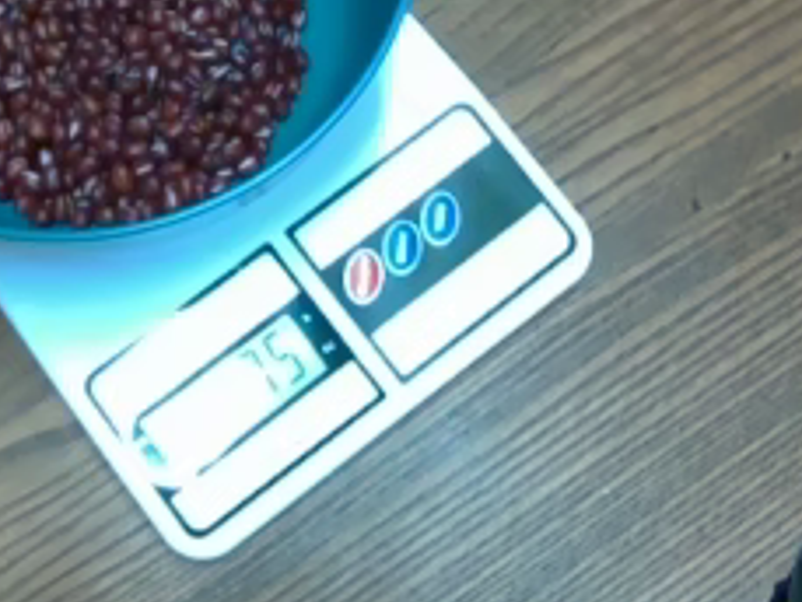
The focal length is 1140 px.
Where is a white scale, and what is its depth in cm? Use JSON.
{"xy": [243, 337], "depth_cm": 32.9}
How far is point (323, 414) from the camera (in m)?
0.326
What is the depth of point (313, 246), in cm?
33.4
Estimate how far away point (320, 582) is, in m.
0.328
